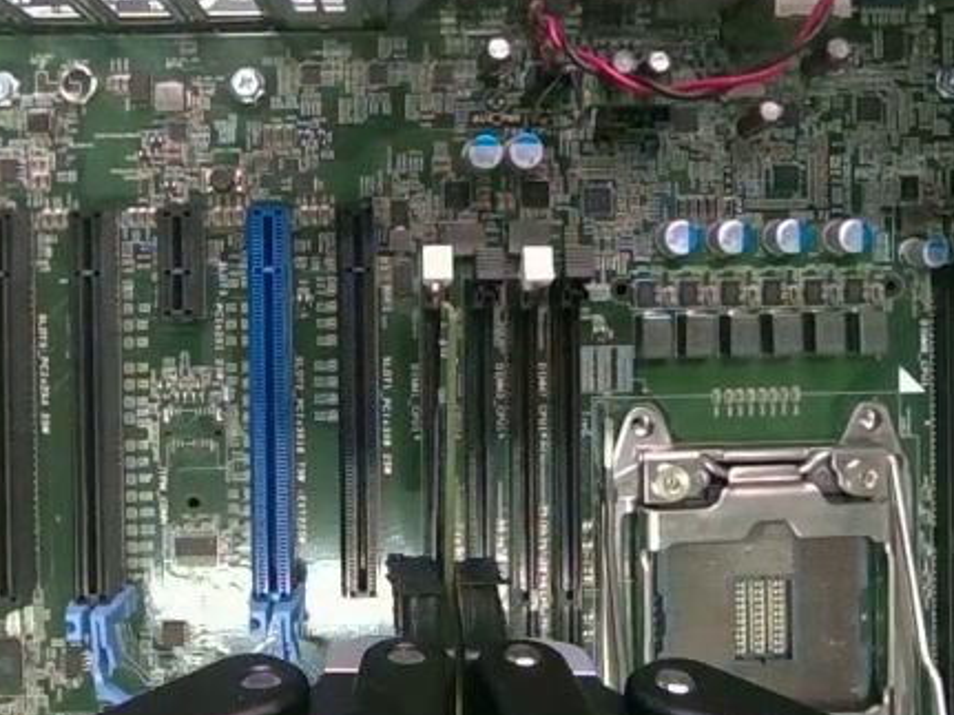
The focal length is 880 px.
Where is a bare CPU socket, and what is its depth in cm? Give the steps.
Pixel: (760, 607)
Opposite edges: (605, 575), (917, 575)
Size in the image = 917 − 605 = 312 px
Actual size ≈ 7.4 cm
Depth = focal length × actual size ÷ size in the image = 880 × 7.4 ÷ 312 = 20.9 cm
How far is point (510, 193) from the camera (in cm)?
20.8
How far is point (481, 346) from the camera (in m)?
0.206
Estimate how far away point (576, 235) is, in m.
0.208
